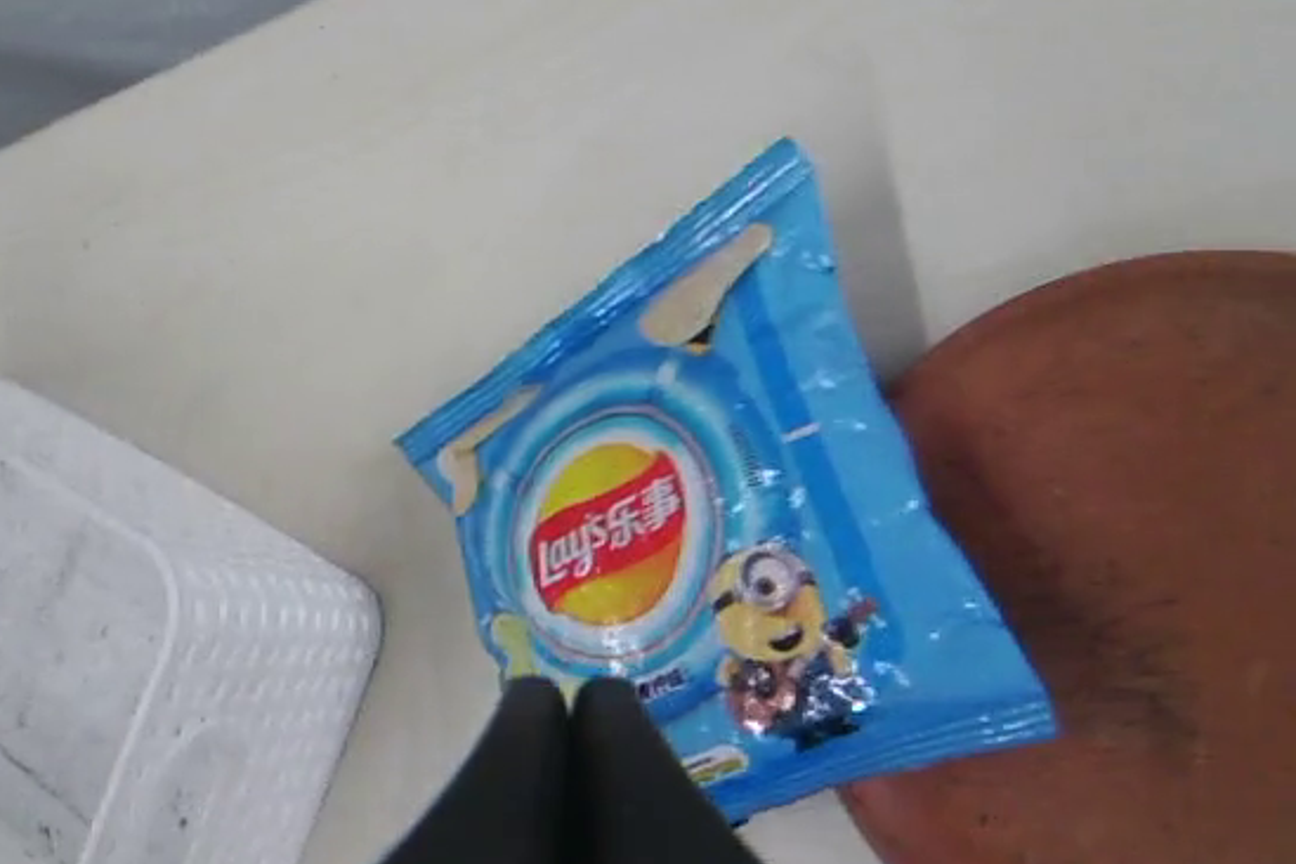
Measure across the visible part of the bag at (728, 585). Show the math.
True size ~ 12.4 cm
Endpoints: (596, 289), (819, 789)
Size in the image = sqrt((819 - 596)**2 + (789 - 289)**2) = 547 px
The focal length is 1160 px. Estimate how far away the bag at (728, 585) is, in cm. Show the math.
Distance from the camera = focal length * true size / size in the image = 1160 * 12.4 / 547 = 26.3 cm
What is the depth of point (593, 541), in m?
0.273
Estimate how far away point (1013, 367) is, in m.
0.256
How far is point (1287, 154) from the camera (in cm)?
24.4
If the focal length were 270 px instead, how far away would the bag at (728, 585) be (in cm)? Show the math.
Distance from the camera = focal length * true size / size in the image = 270 * 12.4 / 547 = 6.1 cm
